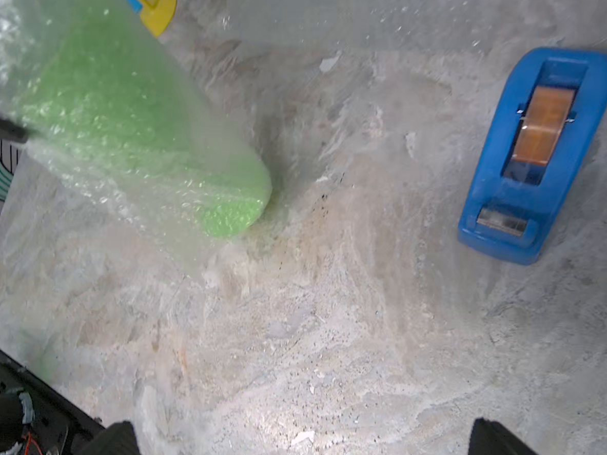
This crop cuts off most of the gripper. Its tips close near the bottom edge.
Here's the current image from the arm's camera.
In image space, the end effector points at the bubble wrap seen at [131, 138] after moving up.
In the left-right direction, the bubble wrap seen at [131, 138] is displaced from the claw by 9 cm to the left.
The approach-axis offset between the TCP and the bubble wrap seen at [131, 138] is 13 cm.
